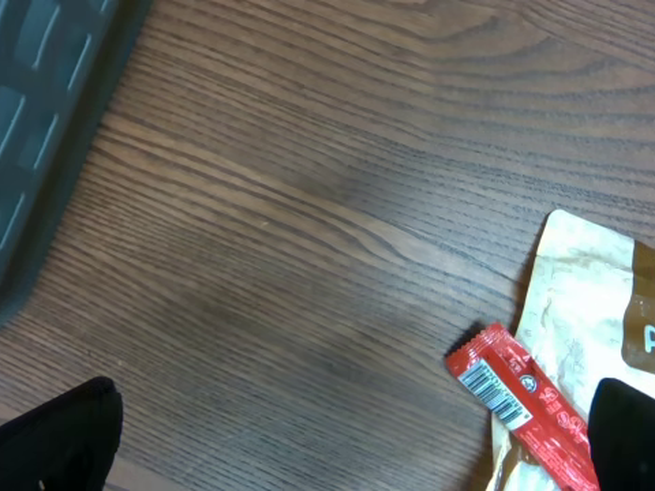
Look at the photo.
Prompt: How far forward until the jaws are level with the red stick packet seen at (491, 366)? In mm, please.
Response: 90

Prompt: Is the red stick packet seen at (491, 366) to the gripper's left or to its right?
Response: right

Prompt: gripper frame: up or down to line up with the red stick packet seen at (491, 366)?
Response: down

